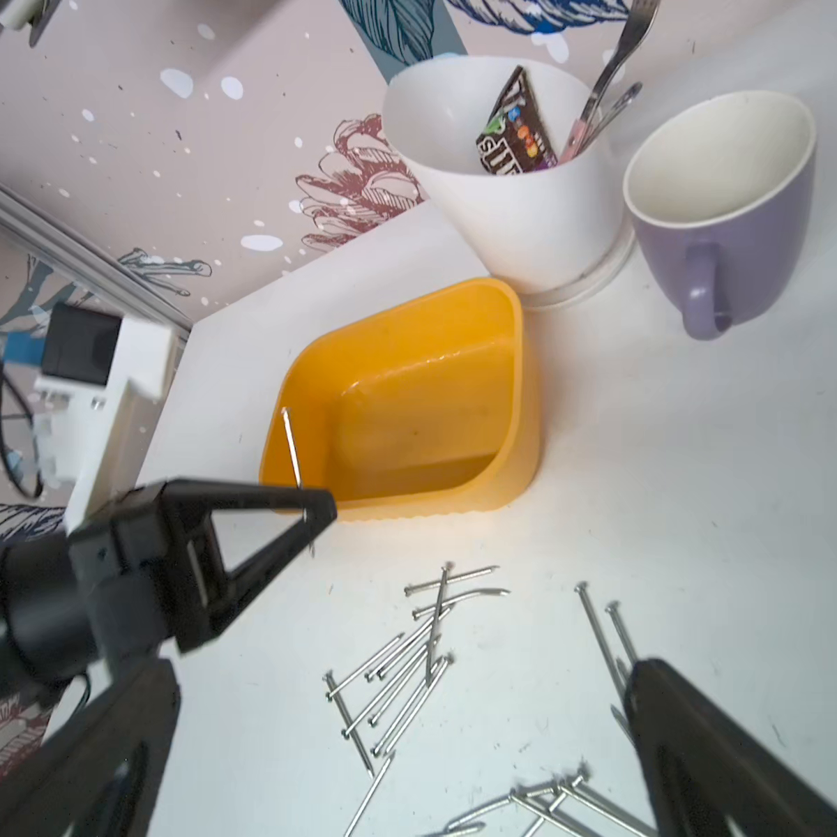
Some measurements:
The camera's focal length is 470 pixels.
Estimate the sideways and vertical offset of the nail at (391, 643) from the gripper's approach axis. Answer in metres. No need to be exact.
Move 0.01m to the left and 0.21m down.
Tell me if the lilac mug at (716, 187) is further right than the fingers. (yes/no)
yes
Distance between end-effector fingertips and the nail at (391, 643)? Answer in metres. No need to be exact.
About 0.27m.
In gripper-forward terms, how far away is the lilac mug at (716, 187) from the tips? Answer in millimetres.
250mm in the pointing direction.
